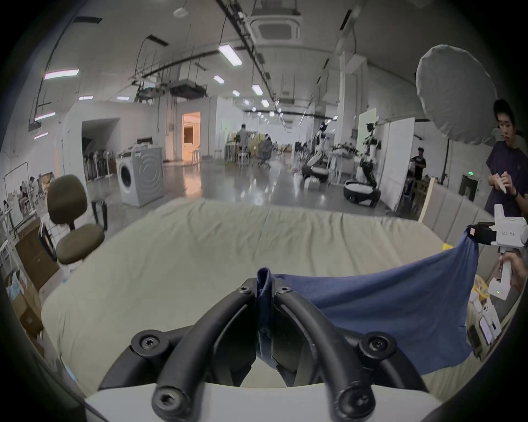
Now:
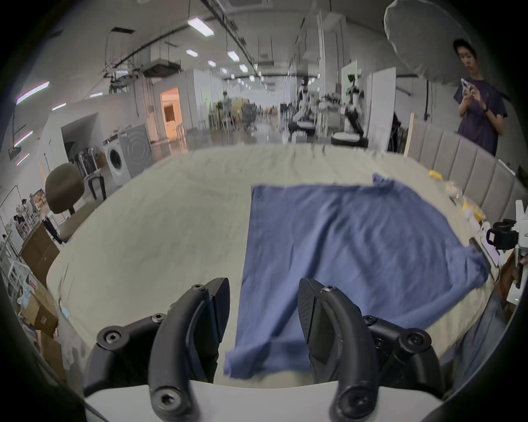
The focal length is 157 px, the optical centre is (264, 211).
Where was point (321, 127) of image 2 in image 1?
[334, 173]
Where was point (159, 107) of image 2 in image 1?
[179, 127]
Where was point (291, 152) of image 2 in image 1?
[309, 227]
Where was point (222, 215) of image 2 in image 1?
hidden
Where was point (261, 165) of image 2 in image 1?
[275, 249]
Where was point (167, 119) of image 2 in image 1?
[186, 141]
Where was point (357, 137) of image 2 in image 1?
[370, 189]
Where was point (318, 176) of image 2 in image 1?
[335, 275]
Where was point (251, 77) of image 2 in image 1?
[271, 113]
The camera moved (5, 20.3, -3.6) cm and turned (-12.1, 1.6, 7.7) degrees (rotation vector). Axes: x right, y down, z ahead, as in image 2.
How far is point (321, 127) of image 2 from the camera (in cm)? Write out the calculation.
Match in image 1: (334, 173)
Lens distortion: too large to triangulate
Depth ≈ 394.8 cm
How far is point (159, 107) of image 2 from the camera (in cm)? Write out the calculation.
Match in image 1: (179, 127)
Lens distortion: too large to triangulate
Depth ≈ 496.1 cm
